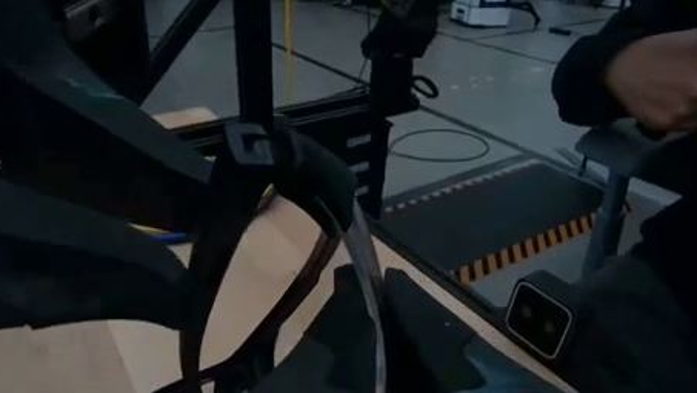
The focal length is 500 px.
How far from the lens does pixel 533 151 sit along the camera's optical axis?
2672 mm

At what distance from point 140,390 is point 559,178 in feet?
7.879

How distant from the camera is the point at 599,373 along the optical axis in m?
0.336

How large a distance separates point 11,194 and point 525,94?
12.290 feet

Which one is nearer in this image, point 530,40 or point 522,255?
point 522,255

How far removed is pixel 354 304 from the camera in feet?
0.279

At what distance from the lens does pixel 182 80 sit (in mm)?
3294

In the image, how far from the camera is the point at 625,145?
0.775m

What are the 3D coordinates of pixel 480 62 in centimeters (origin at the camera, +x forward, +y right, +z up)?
(425.1, 110.4, 112.1)

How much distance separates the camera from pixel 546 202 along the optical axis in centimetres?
219.5

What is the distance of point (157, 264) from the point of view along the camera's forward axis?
92 mm

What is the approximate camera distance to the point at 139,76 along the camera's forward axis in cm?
18.4

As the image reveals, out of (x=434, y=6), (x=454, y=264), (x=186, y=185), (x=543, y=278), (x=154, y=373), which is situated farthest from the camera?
(x=454, y=264)

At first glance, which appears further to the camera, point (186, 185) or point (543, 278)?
point (543, 278)

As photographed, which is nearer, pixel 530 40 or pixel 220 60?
pixel 220 60

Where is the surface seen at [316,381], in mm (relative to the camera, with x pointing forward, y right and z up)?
(60, -4, -22)

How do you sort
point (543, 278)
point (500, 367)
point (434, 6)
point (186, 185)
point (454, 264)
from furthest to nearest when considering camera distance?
point (454, 264), point (434, 6), point (543, 278), point (186, 185), point (500, 367)

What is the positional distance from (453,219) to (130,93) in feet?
6.264

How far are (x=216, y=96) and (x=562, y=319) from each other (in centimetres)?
294.0

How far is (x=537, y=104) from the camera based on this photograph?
3374mm

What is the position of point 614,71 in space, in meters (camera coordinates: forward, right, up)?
(0.535, 0.278, 0.130)

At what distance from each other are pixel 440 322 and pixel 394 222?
191.7cm

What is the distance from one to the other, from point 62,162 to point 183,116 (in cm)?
66.2
